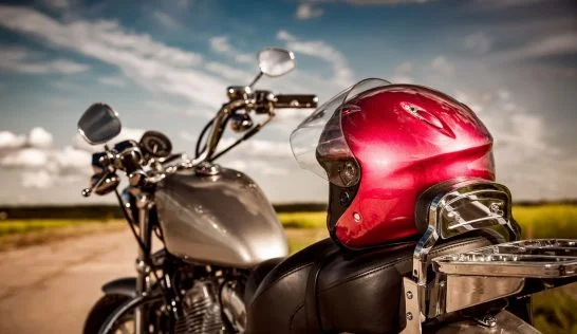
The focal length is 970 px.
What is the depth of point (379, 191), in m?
1.656
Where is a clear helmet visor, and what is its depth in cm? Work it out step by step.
Pixel: (330, 135)
Edges: (312, 171), (361, 80)
Size in the image = √((361 − 312)² + (171 − 80)²) = 103 px
Actual size ≈ 19.2 cm
Distance = focal length × actual size ÷ size in the image = 970 × 19.2 ÷ 103 = 180.8 cm
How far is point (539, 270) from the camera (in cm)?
144.9
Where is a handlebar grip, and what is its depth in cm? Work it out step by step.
Pixel: (296, 101)
Edges: (275, 100), (317, 101)
Size in the image = √((317 − 275)² + (101 − 100)²) = 42 px
Actual size ≈ 10.5 cm
Distance = focal length × actual size ÷ size in the image = 970 × 10.5 ÷ 42 = 242.5 cm
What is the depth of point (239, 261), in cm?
211.7
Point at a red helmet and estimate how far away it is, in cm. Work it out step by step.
Pixel: (388, 155)
Edges: (305, 168), (479, 122)
Size in the image = √((479 − 305)² + (168 − 122)²) = 180 px
Actual size ≈ 31.0 cm
Distance = focal length × actual size ÷ size in the image = 970 × 31.0 ÷ 180 = 167.1 cm
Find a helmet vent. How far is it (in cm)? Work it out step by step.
Pixel: (427, 117)
Edges: (401, 103), (453, 134)
Size in the image = √((453 − 401)² + (134 − 103)²) = 61 px
Actual size ≈ 10.6 cm
Distance = focal length × actual size ÷ size in the image = 970 × 10.6 ÷ 61 = 168.6 cm
